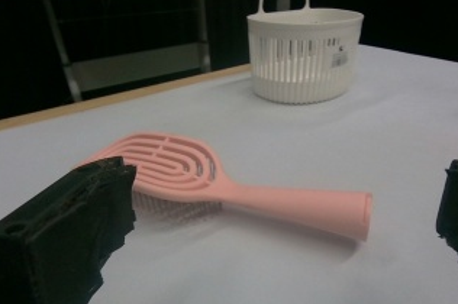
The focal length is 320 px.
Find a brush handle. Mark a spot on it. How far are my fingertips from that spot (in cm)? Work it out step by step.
Where the fingertips would meet: at (280, 178), depth ≈ 11.4 cm
Brush handle: at (334, 212), depth ≈ 19.4 cm
Forward = object depth - fingertip depth = 19.4 - 11.4 = 8.0 cm
Right of the fingertips ≈ 4.0 cm
Down from the fingertips ≈ 2.6 cm
Straight-line distance = √(forward² + right² + down²) = √(8.0² + 4.0² + 2.6²) = 9.3 cm
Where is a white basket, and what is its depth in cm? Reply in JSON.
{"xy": [303, 39], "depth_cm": 36.8}
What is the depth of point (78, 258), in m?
0.067
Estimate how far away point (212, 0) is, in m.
1.881
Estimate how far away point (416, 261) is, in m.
0.196
